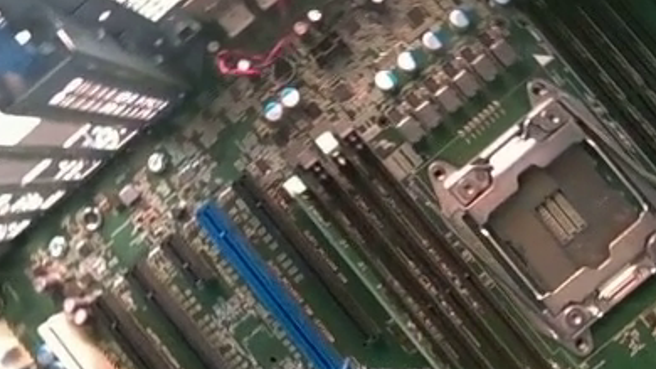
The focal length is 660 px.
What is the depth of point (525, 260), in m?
0.281
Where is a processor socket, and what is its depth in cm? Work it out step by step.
Location: (564, 208)
Edge pixels: (499, 138), (630, 292)
Span in pixels = √((630 − 499)² + (292 − 138)²) = 202 px
Real span ≈ 8.4 cm
Distance = focal length × real span ÷ span in pixels = 660 × 8.4 ÷ 202 = 27.4 cm
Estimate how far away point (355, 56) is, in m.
0.293
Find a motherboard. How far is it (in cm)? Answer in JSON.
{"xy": [490, 208], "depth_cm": 27.7}
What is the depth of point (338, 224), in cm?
28.6
